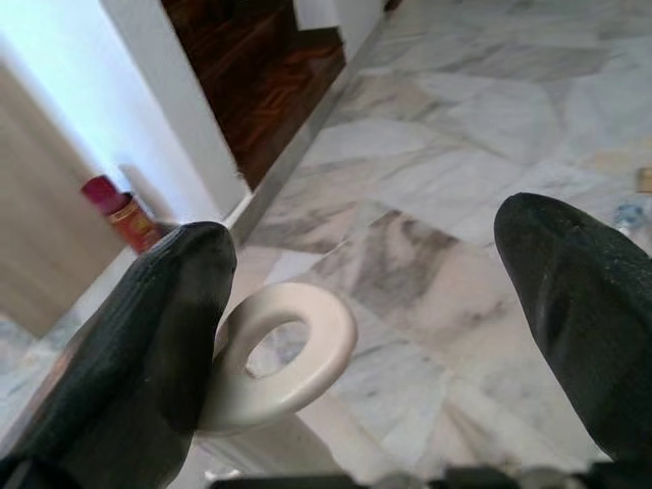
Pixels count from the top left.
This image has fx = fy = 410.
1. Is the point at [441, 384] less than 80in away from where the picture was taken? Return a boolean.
True
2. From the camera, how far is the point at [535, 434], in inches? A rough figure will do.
~29in
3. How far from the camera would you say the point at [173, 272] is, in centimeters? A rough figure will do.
~7cm
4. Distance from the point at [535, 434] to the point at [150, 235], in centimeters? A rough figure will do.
~108cm
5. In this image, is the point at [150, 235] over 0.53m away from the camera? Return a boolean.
True
